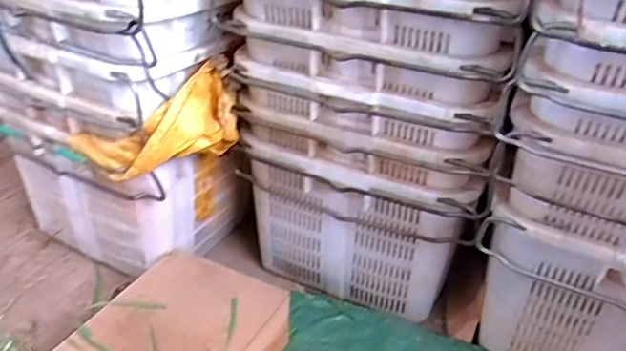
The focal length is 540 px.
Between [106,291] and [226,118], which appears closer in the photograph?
[226,118]

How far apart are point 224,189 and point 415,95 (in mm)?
544

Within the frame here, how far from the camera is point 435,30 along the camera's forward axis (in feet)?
2.672

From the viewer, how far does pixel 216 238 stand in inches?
51.46

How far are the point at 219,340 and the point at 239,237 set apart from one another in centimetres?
44.1

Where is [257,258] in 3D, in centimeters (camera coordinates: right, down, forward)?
(-13.8, 20.6, 133.5)

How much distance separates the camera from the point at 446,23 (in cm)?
79.1

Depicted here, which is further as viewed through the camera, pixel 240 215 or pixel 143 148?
pixel 240 215

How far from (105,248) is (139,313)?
32.0 cm

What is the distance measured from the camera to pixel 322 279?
1212 mm

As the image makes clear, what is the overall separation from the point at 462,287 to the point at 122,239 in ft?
2.480

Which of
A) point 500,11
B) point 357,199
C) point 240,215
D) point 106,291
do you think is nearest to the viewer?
point 500,11

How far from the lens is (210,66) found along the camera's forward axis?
1022mm

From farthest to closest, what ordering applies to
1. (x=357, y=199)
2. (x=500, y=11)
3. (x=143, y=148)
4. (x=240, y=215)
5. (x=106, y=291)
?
(x=240, y=215)
(x=106, y=291)
(x=357, y=199)
(x=143, y=148)
(x=500, y=11)

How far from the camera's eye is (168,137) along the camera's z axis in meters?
0.941

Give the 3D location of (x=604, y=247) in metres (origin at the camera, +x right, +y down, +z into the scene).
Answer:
(0.443, 0.110, 0.823)

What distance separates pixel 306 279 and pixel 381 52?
58.6 cm

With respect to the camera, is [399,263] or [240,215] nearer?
[399,263]

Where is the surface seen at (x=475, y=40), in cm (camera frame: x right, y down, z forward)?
(23.9, -19.8, 79.5)

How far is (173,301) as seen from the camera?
99.9cm

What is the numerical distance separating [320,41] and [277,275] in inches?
24.32

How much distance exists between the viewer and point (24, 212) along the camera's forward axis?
4.609 ft

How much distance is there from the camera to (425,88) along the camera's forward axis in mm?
870
